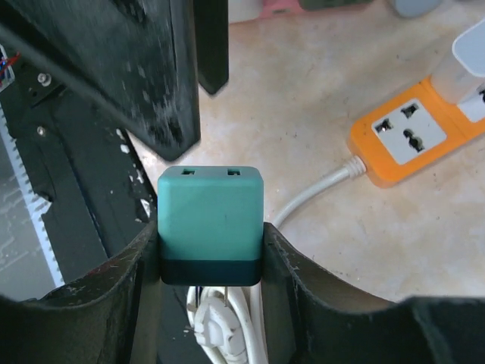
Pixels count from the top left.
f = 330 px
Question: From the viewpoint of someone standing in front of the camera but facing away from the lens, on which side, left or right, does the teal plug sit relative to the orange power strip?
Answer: left

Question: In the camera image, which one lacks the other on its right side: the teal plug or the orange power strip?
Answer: the orange power strip

